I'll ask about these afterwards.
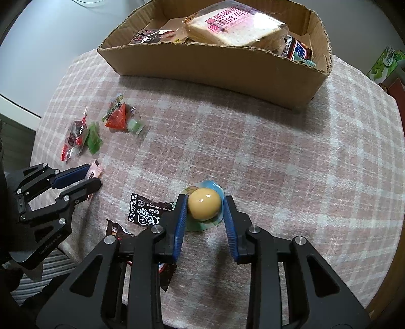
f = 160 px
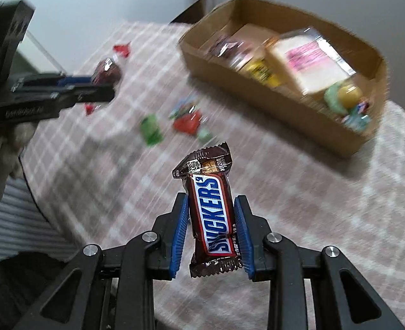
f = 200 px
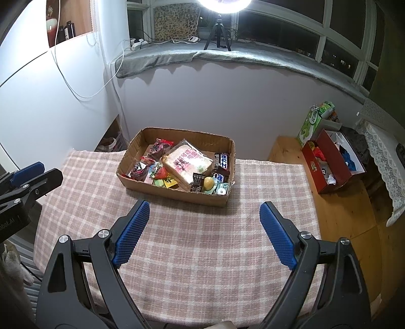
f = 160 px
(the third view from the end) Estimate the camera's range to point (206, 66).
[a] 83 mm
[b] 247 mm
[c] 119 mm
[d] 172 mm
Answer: [c]
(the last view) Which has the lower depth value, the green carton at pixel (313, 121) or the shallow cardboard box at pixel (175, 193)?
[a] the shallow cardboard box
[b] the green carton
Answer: [a]
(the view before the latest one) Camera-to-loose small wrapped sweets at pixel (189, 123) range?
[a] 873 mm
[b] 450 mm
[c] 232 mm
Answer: [c]
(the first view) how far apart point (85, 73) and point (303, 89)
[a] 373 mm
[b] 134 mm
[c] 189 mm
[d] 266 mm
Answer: [a]
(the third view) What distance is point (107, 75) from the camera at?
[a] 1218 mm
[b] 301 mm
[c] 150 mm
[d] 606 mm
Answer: [d]
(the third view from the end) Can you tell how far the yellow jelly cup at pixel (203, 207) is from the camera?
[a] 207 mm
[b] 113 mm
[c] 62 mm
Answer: [b]
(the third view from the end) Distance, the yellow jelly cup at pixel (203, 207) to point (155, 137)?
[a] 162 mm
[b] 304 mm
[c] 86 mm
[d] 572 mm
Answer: [c]
